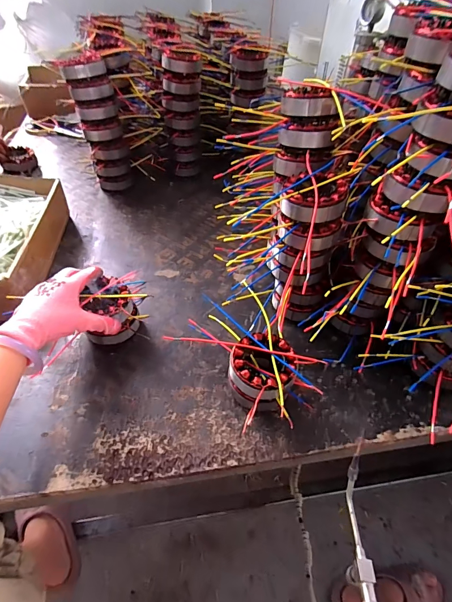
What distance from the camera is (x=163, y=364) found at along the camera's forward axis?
1.649 ft

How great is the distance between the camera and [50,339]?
39.6 centimetres

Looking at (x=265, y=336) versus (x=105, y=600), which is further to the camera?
(x=105, y=600)

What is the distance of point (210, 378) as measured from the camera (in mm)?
493

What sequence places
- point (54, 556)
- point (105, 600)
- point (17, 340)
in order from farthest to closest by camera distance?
point (105, 600), point (54, 556), point (17, 340)

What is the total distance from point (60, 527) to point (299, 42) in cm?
145.9

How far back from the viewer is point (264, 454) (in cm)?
42.3

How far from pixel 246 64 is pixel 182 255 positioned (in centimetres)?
45.5

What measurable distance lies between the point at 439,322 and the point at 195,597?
0.788 metres

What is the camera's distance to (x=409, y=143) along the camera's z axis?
0.379 metres

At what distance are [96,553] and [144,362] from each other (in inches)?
22.72

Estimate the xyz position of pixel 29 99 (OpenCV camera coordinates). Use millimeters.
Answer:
(-575, -591, 969)

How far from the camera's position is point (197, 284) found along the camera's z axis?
0.621m

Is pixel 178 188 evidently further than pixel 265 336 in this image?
Yes

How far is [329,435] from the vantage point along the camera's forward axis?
17.33 inches

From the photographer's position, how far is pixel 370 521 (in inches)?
33.06

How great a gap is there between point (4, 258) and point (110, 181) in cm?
34.6

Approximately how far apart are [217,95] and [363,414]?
2.767 ft

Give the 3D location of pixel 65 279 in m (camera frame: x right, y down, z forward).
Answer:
(-0.213, -0.029, 0.439)

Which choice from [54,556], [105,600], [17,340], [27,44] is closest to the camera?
[17,340]

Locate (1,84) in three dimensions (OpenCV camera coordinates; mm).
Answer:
(-776, -752, 1146)

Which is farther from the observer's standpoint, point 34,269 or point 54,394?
point 34,269

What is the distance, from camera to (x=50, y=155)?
3.030 feet
